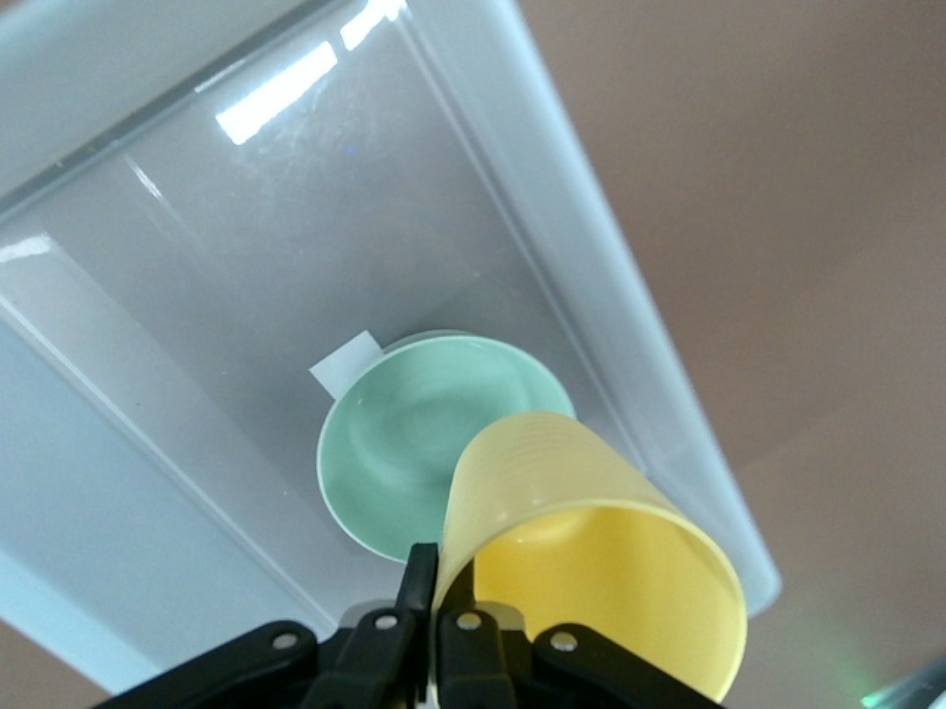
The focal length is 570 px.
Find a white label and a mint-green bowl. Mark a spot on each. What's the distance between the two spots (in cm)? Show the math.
White label: at (345, 367), depth: about 28.9 cm
Mint-green bowl: at (420, 436), depth: about 30.7 cm
Difference in the image plane: about 5.2 cm
Depth difference = 30.7 - 28.9 = 1.8 cm
Straight-line distance = sqrt(difference in the image plane^2 + depth difference^2) = sqrt(5.2^2 + 1.8^2) = 5.5 cm
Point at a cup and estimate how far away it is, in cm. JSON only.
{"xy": [591, 570], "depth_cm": 20.8}
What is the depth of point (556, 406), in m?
0.28
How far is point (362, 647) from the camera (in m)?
0.11
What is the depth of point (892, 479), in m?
0.39
